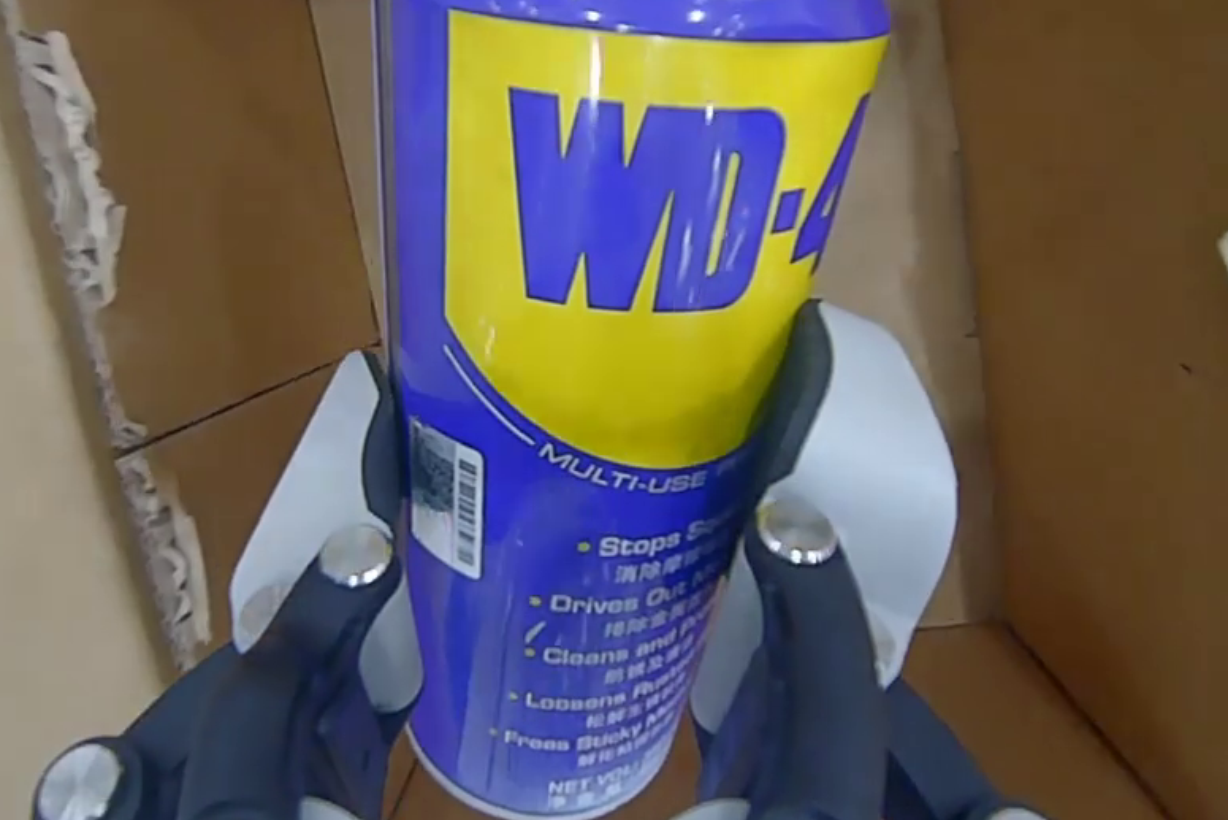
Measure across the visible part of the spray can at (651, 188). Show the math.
True size ≈ 5.6 cm
Edge pixels: (384, 188), (842, 188)
Apparent size = 842 − 384 = 458 px
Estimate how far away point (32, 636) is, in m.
0.161
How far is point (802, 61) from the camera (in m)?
0.076
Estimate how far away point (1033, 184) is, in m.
0.208
